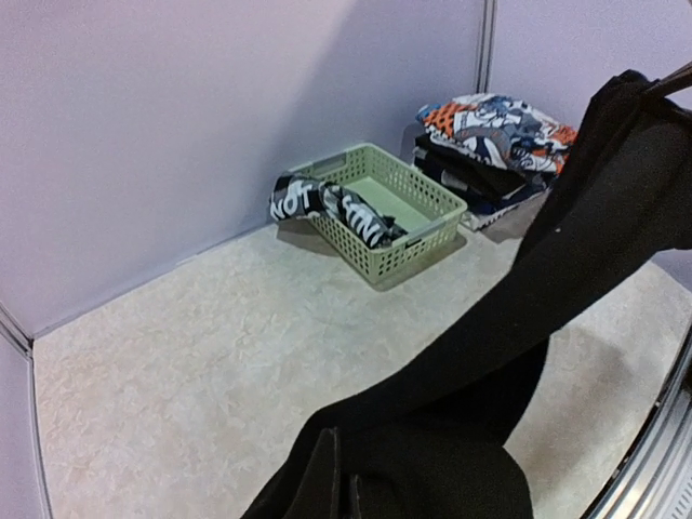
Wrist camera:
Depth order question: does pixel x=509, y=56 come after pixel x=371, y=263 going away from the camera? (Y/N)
Y
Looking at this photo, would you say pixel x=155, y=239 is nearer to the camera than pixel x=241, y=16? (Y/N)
N
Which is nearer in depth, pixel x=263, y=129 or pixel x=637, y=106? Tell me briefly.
Pixel x=637, y=106, it seems.
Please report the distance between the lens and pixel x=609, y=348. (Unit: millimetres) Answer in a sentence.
I'd estimate 459 millimetres.
